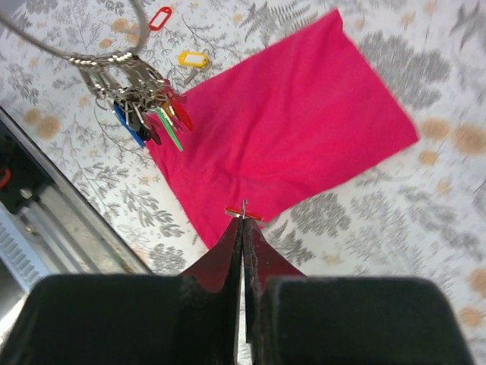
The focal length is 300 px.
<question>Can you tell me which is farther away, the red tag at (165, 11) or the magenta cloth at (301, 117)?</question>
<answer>The red tag</answer>
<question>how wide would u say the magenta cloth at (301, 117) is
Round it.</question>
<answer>Around 29 centimeters</answer>
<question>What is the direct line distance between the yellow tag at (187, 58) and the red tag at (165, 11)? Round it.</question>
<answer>Around 11 centimeters</answer>
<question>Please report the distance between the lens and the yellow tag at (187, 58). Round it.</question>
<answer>Around 44 centimeters</answer>
